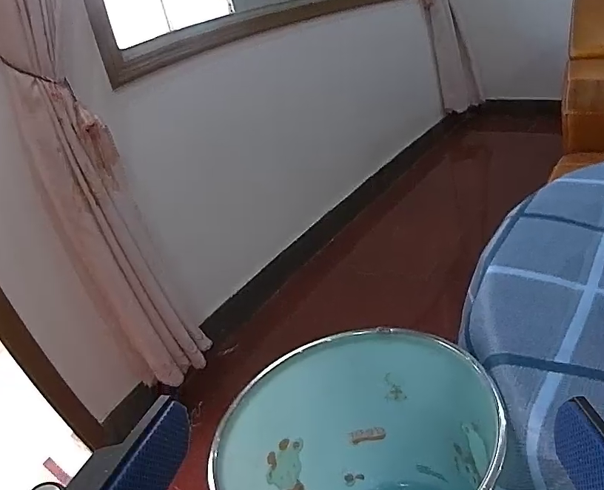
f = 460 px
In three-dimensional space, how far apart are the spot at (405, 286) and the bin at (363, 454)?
1.05 m.

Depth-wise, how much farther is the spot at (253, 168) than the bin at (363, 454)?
1.06 m.

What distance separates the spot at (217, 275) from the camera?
1.43 m.

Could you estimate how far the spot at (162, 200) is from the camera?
1.26 m.

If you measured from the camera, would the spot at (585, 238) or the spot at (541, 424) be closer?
The spot at (541, 424).

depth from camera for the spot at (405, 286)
1.47 m.

